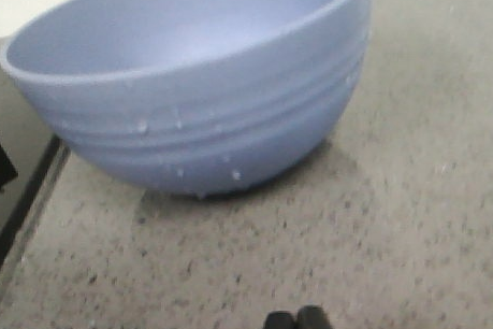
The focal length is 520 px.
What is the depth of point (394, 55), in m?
0.320
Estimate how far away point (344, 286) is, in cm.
17.6
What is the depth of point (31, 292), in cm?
20.2
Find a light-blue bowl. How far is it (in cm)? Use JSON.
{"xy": [199, 75], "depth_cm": 15.8}
